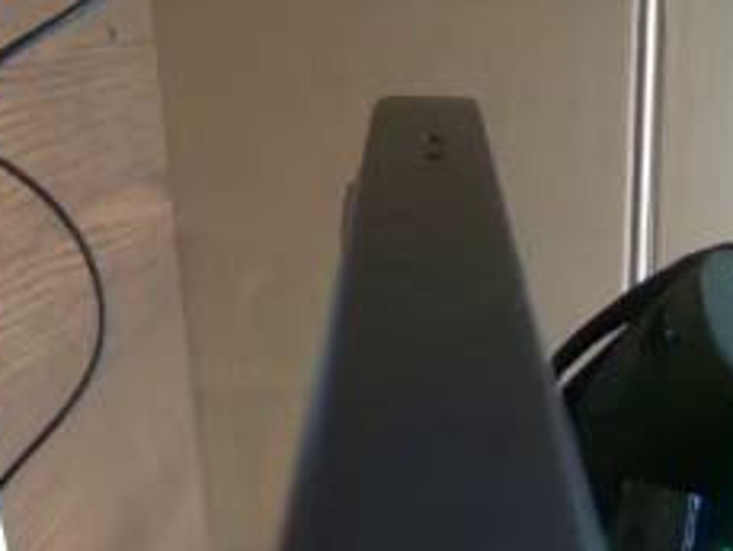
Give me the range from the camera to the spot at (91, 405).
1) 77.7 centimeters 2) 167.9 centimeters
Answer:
1
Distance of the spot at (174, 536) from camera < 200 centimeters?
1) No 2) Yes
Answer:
2
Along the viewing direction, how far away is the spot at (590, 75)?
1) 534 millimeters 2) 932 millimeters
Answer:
2
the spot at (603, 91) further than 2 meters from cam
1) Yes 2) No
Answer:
2
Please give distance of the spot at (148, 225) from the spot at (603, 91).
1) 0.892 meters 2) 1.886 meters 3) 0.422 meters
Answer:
3
